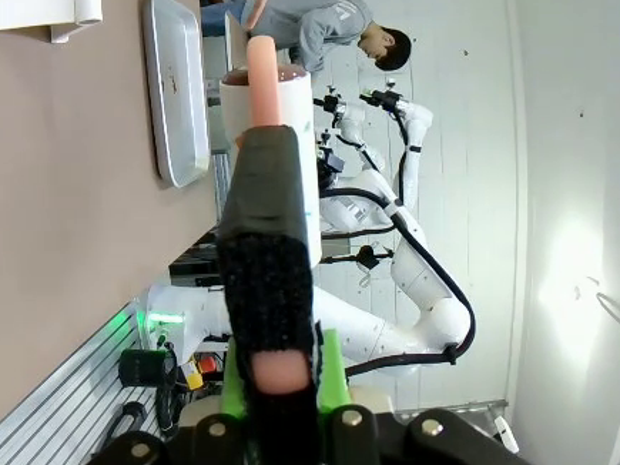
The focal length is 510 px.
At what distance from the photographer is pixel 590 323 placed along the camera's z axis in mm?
2707

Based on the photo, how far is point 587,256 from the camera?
9.065ft

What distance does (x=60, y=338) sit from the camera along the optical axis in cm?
51.2

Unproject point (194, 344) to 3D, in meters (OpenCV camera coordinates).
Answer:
(-0.267, 0.262, 1.158)

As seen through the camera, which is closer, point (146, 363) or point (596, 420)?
point (146, 363)

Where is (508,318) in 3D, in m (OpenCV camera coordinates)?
(1.722, 0.739, 4.204)

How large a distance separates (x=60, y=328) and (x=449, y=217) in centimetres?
392.0

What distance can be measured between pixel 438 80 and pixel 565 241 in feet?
5.470

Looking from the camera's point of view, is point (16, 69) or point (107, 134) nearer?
point (16, 69)

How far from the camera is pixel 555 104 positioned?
3102 millimetres

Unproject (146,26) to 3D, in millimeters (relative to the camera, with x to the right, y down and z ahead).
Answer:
(-277, -355, 803)

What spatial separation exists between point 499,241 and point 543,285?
2.167 feet

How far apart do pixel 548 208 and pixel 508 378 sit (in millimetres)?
1726

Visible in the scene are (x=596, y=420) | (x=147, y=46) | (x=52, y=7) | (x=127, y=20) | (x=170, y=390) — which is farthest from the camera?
(x=596, y=420)

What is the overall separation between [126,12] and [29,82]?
32.4 cm

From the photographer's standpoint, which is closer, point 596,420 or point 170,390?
point 170,390

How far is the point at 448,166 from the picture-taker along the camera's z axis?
408.9cm

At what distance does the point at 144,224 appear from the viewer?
79.4cm

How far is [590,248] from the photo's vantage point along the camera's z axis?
271.9 centimetres

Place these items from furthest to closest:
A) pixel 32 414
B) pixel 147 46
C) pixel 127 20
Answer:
pixel 147 46
pixel 127 20
pixel 32 414

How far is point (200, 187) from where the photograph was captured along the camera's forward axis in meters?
1.142

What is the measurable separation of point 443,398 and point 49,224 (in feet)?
14.790

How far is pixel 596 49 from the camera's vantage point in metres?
2.393
